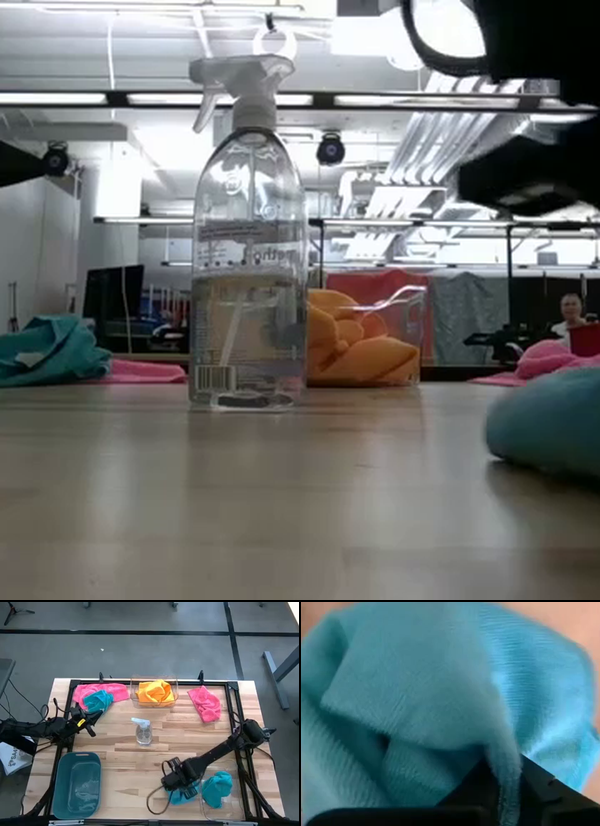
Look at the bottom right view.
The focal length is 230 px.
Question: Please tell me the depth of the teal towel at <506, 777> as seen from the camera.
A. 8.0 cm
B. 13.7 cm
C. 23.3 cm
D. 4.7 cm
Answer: A

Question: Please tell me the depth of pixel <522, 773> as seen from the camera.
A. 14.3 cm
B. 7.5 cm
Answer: B

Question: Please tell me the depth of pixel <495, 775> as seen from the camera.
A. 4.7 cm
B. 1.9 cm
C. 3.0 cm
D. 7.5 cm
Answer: D

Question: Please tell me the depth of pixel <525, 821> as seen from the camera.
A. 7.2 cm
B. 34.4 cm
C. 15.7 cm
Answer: A

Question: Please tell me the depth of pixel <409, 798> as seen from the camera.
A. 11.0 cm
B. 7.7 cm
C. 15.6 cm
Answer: A

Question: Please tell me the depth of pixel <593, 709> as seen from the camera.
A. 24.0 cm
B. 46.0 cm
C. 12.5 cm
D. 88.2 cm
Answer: C

